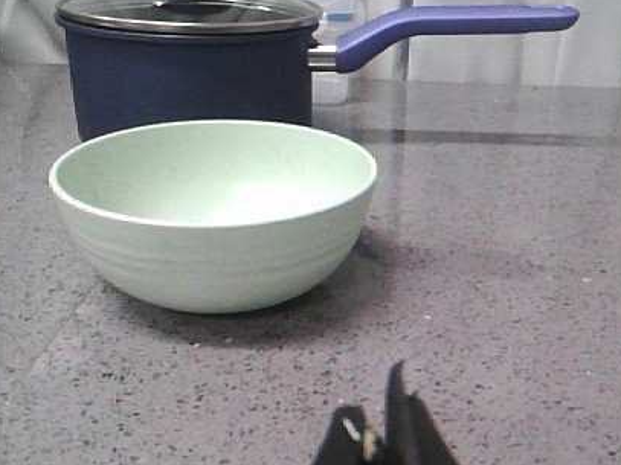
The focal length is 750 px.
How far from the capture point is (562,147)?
0.545 meters

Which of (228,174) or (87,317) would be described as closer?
(87,317)

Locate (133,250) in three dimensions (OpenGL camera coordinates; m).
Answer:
(-0.063, -0.007, -0.275)

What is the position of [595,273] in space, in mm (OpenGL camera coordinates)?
(138, -20, -355)

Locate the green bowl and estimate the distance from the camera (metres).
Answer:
(214, 211), 0.386 metres

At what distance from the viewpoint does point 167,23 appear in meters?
0.436

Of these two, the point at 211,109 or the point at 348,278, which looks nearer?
the point at 348,278

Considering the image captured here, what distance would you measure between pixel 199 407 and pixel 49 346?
0.073 m

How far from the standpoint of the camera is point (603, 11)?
68.9 centimetres

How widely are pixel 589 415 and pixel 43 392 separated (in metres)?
0.191

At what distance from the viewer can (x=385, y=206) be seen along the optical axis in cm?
43.4

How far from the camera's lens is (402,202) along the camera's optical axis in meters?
0.442

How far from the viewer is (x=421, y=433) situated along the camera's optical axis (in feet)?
0.320

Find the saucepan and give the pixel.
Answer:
(188, 61)

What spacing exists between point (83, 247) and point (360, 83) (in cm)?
47.7

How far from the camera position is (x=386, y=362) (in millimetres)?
286

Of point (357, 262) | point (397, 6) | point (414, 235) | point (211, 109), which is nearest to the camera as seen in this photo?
point (357, 262)

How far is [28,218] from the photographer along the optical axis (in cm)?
41.4

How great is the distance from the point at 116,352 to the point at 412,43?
1.723 feet
